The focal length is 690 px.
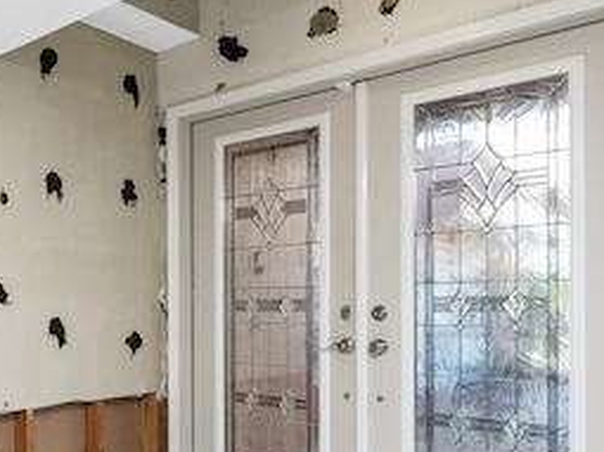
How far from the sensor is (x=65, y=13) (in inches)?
113

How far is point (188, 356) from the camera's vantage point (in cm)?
394

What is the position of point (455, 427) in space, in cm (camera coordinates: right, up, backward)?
(63, -87, -313)

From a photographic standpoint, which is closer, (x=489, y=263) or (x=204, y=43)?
(x=489, y=263)

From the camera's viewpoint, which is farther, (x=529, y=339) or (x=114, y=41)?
(x=114, y=41)

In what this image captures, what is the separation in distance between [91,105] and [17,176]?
0.65 m

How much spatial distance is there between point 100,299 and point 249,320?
0.83 metres

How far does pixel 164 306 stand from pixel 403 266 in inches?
57.0

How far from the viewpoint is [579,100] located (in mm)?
3033

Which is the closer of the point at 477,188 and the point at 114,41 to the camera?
the point at 477,188

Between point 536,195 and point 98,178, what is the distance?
212cm

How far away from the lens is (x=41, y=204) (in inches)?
134

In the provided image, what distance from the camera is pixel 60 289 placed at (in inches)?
136

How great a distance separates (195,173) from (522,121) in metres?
1.71

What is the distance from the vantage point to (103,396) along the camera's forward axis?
143 inches

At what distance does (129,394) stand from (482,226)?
6.68 feet

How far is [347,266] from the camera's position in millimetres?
3432

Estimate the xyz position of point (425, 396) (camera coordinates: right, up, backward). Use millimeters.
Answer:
(517, -762, -3205)

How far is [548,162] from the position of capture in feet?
10.1

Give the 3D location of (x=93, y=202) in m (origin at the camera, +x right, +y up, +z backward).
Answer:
(-1.14, 0.14, -3.69)

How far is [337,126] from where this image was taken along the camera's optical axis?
139 inches
